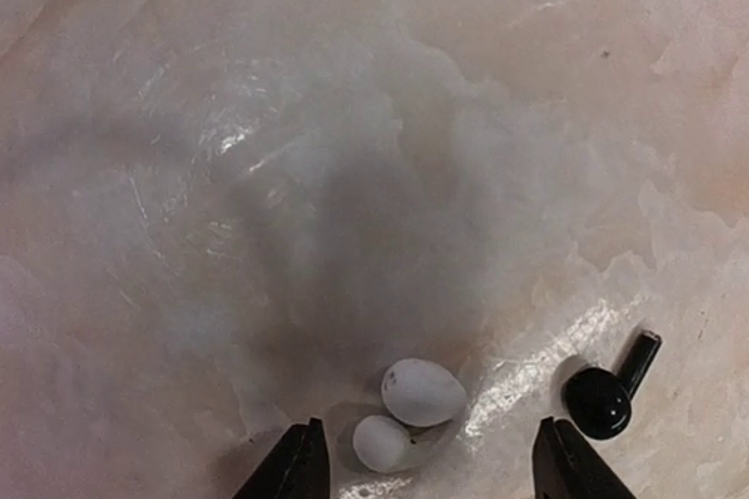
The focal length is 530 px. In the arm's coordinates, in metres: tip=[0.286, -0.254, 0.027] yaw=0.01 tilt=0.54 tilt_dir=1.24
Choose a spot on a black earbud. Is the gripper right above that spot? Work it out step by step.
Black earbud: pixel (595, 394)
Where the gripper would land: (420, 427)
Offset right in the picture ≈ 0.043 m
Offset up in the picture ≈ 0.002 m
Picture right, in the arm's axes = (cos(yaw), sin(yaw)) = (cos(0.01), sin(0.01)) = (1.000, 0.010)
Picture up, in the arm's axes = (-sin(yaw), cos(yaw)) = (-0.010, 1.000)
Move = offset right × picture right + offset up × picture up = 0.043 × (1.000, 0.010) + 0.002 × (-0.010, 1.000) = (0.043, 0.002) m
New position = tip + move = (0.286, -0.254) + (0.043, 0.002) = (0.329, -0.252) m
Length of the move = √(0.043² + 0.002²) = 0.043 m
Lined up (within 0.02 m)? 0.043 ≥ 0.02, so no
